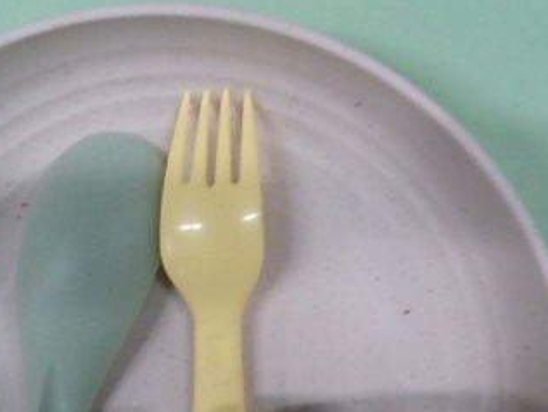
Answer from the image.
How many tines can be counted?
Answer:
Four tines.
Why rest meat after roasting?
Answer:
Resting helps the meat keep more of its juices when it is cut.
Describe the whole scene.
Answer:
A yellow fork and a sage-green spoon lie side by side on a pale, speckled plate with a raised rim. The plate sits on a light green surface, and no food is visible on it.
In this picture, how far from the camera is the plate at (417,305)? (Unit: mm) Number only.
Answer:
170
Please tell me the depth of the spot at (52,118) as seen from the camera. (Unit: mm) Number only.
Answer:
168
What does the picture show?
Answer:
It shows a yellow fork and a green spoon resting on a pale speckled plate.
